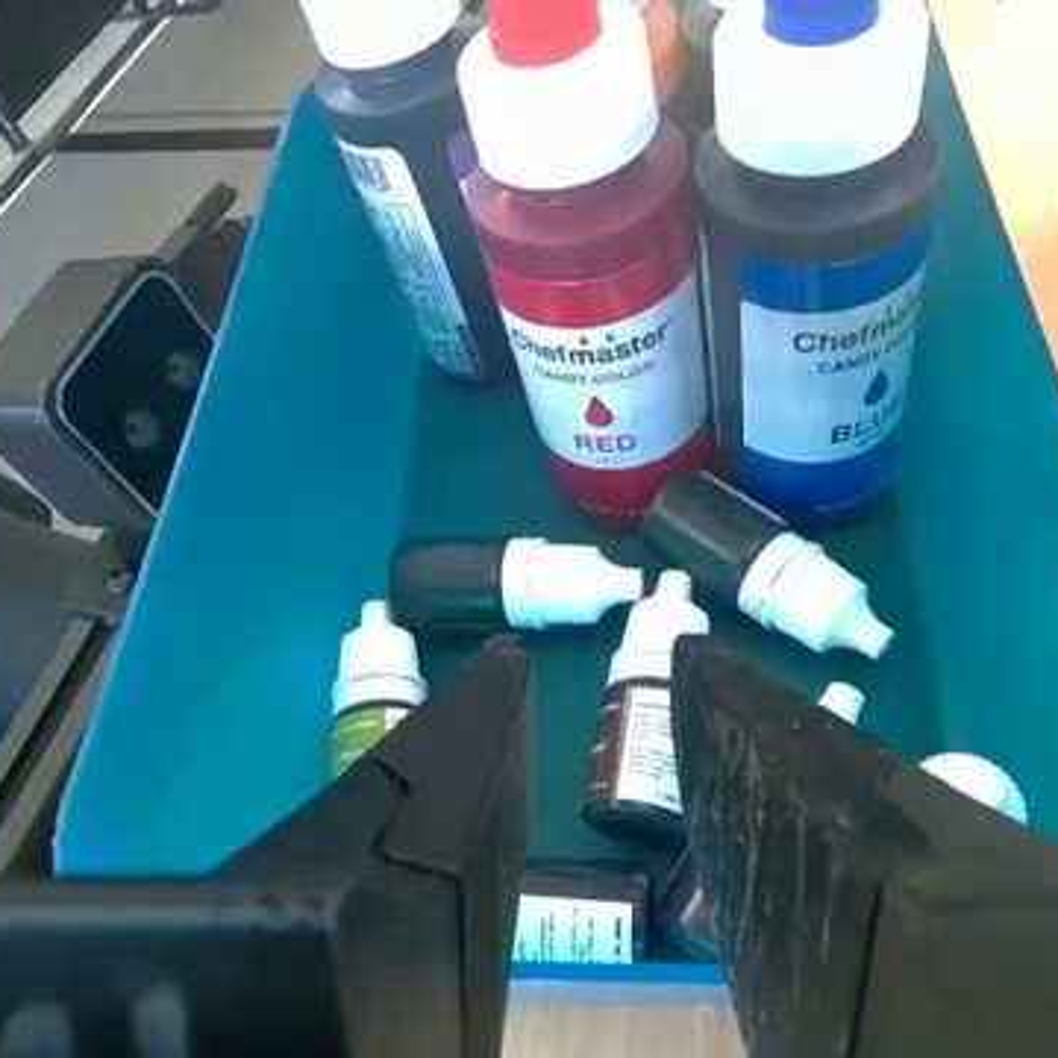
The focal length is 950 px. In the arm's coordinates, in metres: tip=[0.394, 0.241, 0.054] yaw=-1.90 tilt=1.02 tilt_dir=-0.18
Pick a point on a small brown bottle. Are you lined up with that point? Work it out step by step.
Small brown bottle: pixel (633, 721)
Going straight down, the gripper lands at: (664, 826)
Offset right in the image ~ -0.003 m
Offset up in the image ~ 0.017 m
Image right, in the arm's axes = (cos(yaw), sin(yaw)) = (cos(-1.90), sin(-1.90)) = (-0.323, -0.946)
Image up, in the arm's axes = (-sin(yaw), cos(yaw)) = (0.946, -0.323)
Move = offset right * image right + offset up * image up = -0.003 * (-0.323, -0.946) + 0.017 * (0.946, -0.323) = (0.017, -0.003) m
New position = tip + move = (0.394, 0.241) + (0.017, -0.003) = (0.411, 0.238) m
Distance to move = sqrt(0.017**2 + (-0.003)**2) = 0.017 m
Lined up (within 0.02 m)? 0.017 < 0.02, so yes
